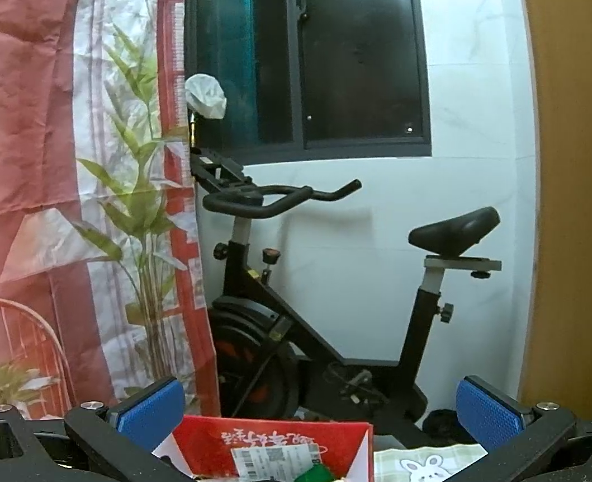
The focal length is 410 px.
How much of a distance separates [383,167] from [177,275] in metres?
0.740

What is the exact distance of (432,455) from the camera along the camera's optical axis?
60.6 centimetres

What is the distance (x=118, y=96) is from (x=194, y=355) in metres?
0.747

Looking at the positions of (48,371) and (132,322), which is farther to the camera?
(132,322)

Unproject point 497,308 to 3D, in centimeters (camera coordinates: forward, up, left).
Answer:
(124.8, -21.2, -66.1)

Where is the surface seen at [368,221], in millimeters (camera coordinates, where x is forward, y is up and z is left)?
(1400, 66, -243)

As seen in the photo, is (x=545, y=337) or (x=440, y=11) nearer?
(x=545, y=337)

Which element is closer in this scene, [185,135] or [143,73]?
[143,73]

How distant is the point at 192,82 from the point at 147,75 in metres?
0.650

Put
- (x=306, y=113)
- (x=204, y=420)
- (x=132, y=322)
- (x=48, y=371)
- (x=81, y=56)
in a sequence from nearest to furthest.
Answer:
(x=204, y=420) → (x=48, y=371) → (x=81, y=56) → (x=132, y=322) → (x=306, y=113)

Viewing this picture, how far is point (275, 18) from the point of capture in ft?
5.249

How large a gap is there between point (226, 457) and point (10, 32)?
88.2 centimetres

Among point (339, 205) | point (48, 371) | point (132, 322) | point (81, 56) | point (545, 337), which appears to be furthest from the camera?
point (339, 205)

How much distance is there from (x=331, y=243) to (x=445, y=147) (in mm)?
512

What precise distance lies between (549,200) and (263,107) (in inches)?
51.10

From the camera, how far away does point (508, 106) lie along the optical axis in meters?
1.144

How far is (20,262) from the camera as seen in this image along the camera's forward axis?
68.9 cm

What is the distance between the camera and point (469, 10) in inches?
44.91

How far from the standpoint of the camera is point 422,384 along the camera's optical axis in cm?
139.2

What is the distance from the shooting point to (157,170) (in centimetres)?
104.6

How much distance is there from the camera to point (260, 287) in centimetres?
127.0

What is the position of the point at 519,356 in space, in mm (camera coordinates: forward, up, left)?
(1061, -327, -651)

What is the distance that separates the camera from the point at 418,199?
1320mm
